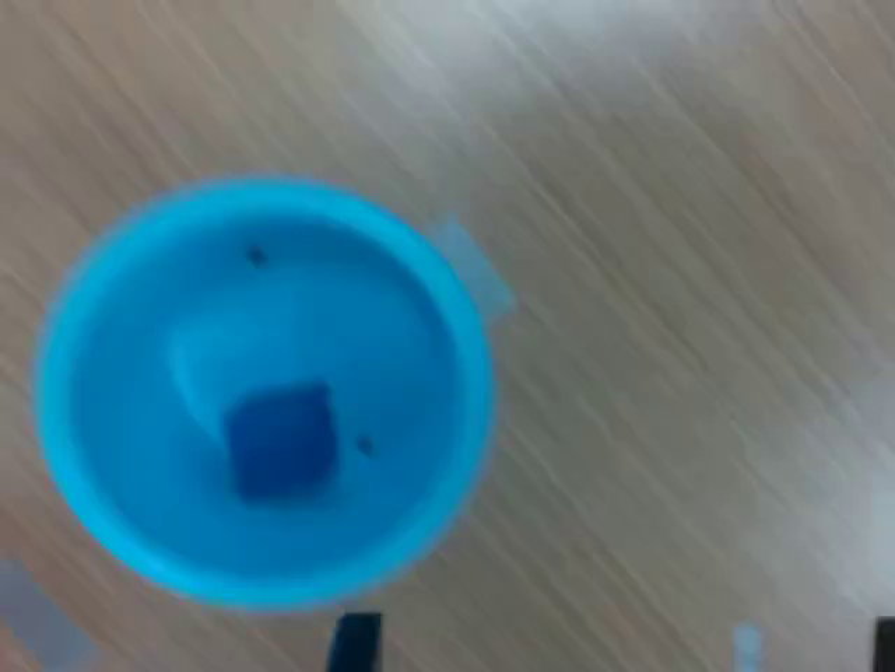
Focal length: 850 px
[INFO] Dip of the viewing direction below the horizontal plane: 81 deg
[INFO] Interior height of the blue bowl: 7.0 cm
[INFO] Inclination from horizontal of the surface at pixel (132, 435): 89 deg
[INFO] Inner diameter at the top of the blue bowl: 9.0 cm
